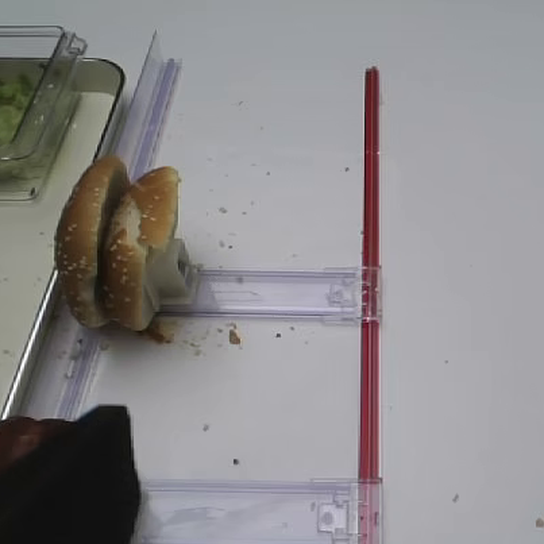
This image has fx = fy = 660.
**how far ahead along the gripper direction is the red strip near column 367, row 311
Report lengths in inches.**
10.6 inches

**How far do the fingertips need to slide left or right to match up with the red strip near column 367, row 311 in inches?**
0.2 inches right

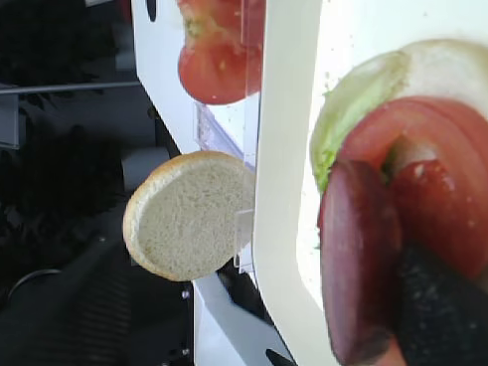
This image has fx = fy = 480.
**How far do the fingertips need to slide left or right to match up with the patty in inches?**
0.9 inches right

